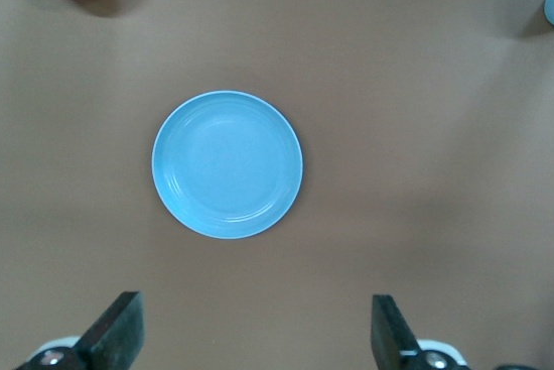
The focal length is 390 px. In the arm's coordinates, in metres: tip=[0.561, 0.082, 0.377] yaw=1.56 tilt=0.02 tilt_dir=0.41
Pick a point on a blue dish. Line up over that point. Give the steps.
Blue dish: pixel (228, 164)
Going straight down, the gripper lands at: (274, 169)
Gap right in the picture ≈ -0.063 m
Gap up in the picture ≈ 0.006 m
Picture right, in the arm's axes = (cos(yaw), sin(yaw)) = (cos(1.56), sin(1.56)) = (0.011, 1.000)
Picture up, in the arm's axes = (-sin(yaw), cos(yaw)) = (-1.000, 0.011)
Move = gap right * picture right + gap up * picture up = -0.063 * (0.011, 1.000) + 0.006 * (-1.000, 0.011) = (-0.007, -0.063) m
Goal = tip + move = (0.561, 0.082) + (-0.007, -0.063) = (0.554, 0.019) m
Distance to move = sqrt((-0.007)^2 + (-0.063)^2) = 0.063 m
Lined up already (within 0.02 m)? 0.063 >= 0.02, so no
